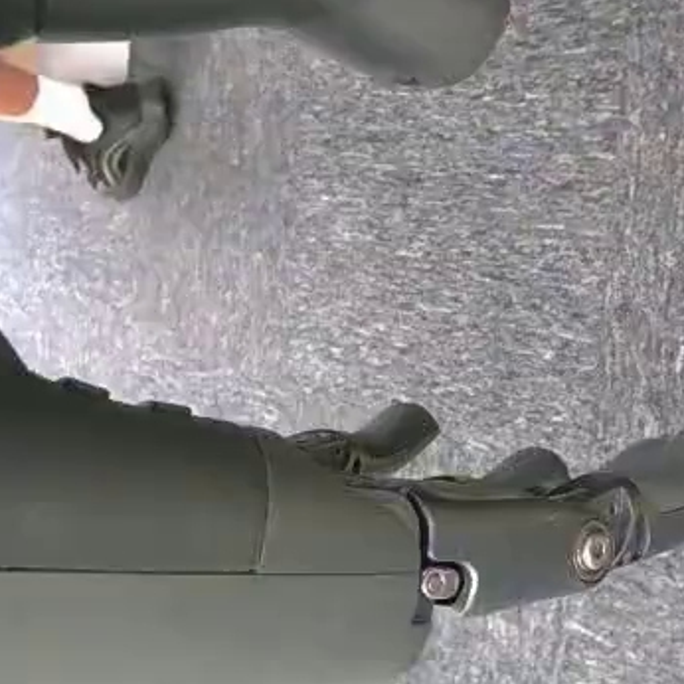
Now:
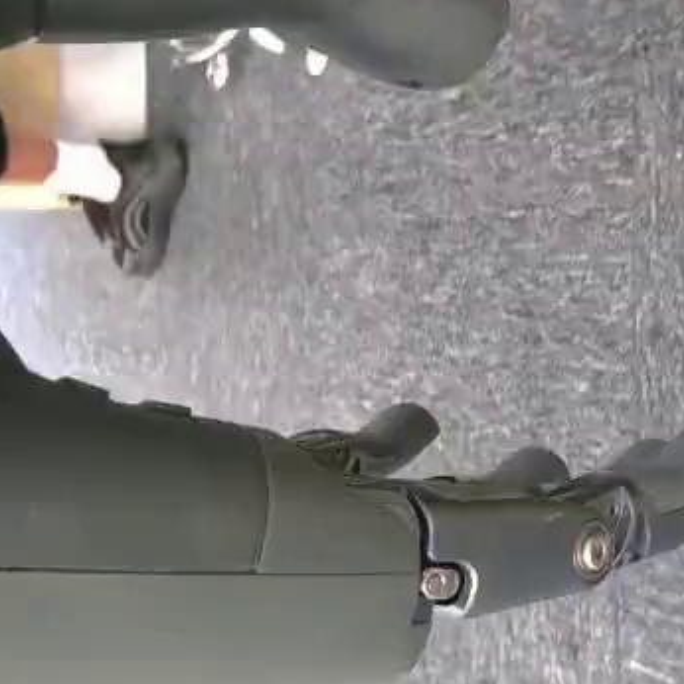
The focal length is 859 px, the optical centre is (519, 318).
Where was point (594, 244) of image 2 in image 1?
[570, 215]
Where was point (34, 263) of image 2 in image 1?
[6, 176]
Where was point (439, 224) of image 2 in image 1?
[420, 179]
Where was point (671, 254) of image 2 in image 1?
[645, 232]
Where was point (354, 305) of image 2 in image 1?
[329, 251]
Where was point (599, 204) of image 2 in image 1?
[580, 176]
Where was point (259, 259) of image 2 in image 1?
[237, 196]
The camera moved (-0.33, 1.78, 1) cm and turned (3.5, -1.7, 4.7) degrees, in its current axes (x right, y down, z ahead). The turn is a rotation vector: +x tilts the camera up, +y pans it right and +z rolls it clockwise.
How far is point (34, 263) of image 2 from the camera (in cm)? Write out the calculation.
Same point in image 1: (6, 176)
Lens distortion: small
Without the rotation = (6, 176) rotated by (-3.5, 1.7, -4.7) degrees = (36, 272)
Shift in y = 272 - 263 = 9 px, too small to triangulate
Depth ≈ 204.1 cm
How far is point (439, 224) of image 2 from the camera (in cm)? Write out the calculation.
Same point in image 1: (420, 179)
Lens distortion: small
Without the rotation = (420, 179) rotated by (-3.5, 1.7, -4.7) degrees = (438, 240)
Shift in y = 240 - 224 = 16 px
Pixels from centre = 240 - 318 = -78 px
Depth = (focal length · move down - pixels from centre · move ahead) / shift = (859 · 1.78 - (-78) · 1) / 16 = (1529.02 - (-78)) / 16 = 1607.02 / 16 = 100.4 cm
